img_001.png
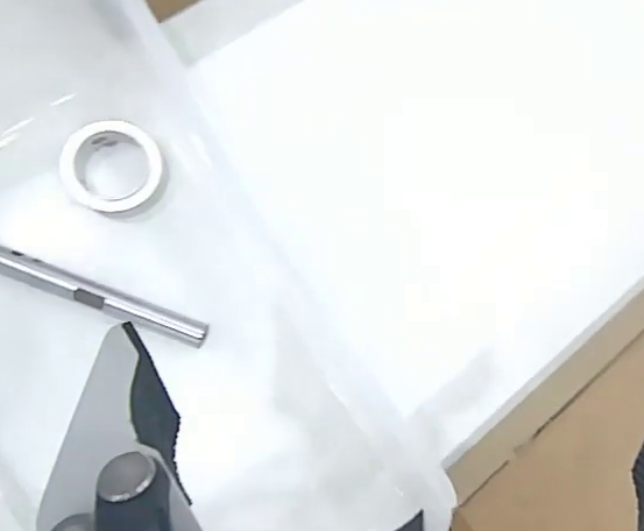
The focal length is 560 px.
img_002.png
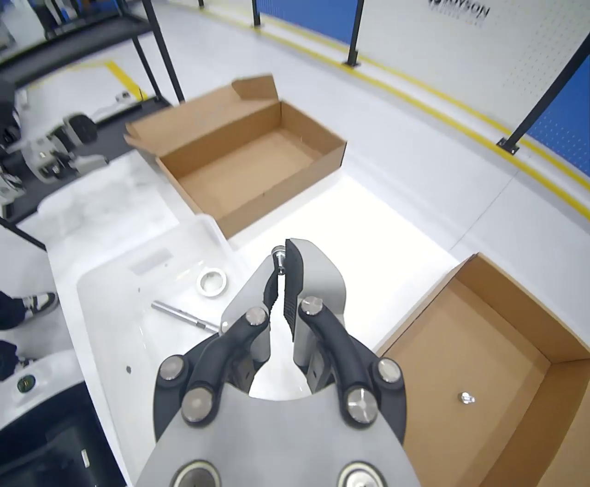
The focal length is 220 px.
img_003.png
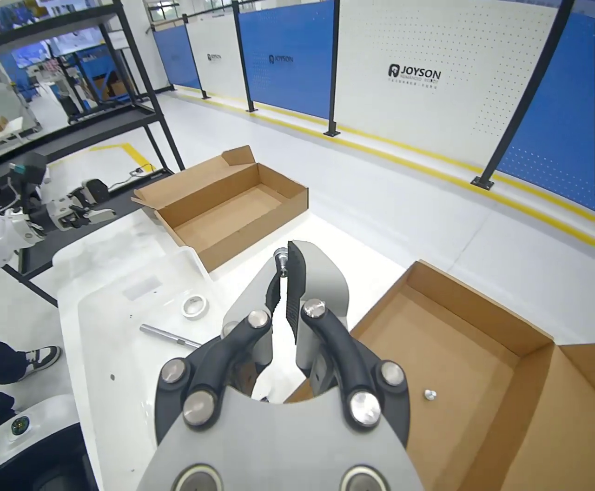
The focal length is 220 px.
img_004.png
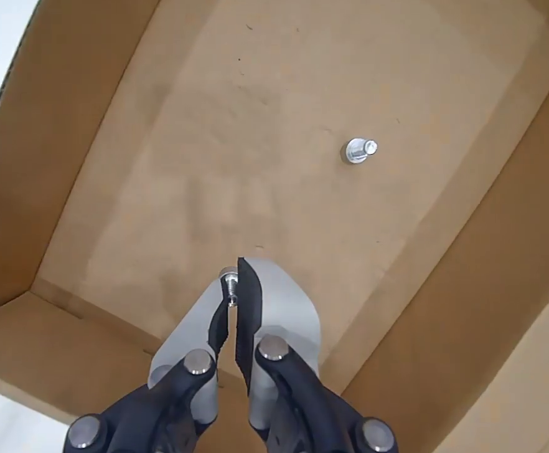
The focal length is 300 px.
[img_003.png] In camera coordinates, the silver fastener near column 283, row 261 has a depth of 12 centimetres.
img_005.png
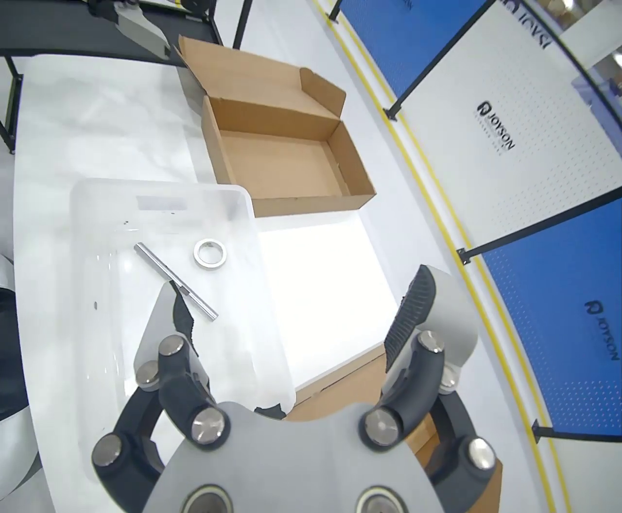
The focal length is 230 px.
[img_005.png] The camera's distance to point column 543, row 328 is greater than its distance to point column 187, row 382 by 129 centimetres.
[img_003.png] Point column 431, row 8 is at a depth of 114 centimetres.
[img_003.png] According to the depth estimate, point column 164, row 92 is 383 centimetres from the camera.
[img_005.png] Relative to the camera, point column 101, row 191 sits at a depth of 26 centimetres.
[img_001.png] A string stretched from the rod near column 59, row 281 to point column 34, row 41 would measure 12 centimetres.
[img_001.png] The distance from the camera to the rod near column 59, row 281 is 32 centimetres.
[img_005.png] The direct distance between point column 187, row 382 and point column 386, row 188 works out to 174 centimetres.
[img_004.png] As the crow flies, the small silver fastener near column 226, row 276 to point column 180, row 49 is 12 centimetres.
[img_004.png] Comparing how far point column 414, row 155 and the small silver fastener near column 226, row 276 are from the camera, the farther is point column 414, row 155.
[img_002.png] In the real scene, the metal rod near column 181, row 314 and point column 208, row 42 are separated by 267 centimetres, point to point.
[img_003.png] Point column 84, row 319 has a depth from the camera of 32 centimetres.
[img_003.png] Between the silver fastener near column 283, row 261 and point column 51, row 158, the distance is 90 centimetres.
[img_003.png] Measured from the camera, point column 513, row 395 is 27 centimetres away.
